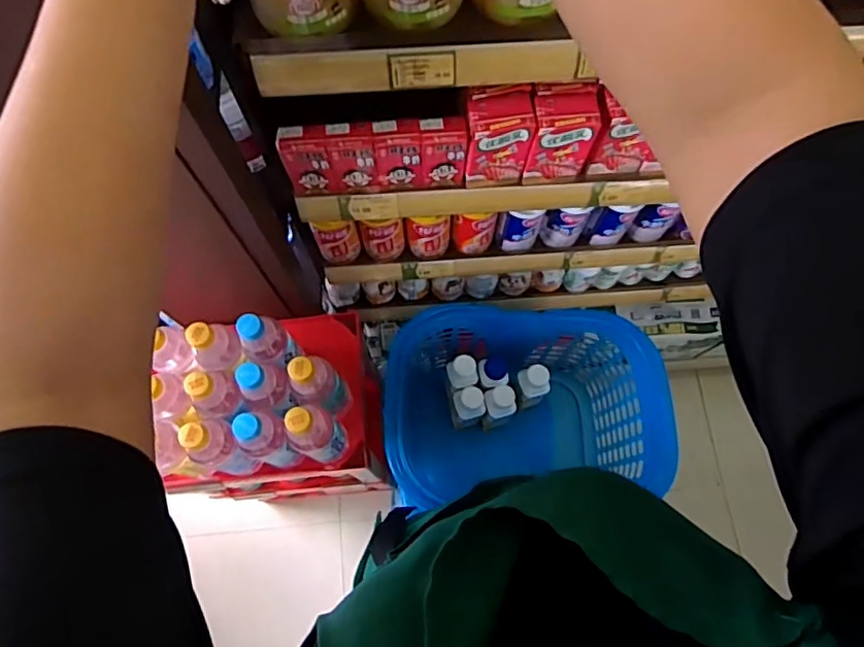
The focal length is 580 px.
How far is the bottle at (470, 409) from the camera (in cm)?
102.2
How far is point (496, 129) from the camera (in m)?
0.619
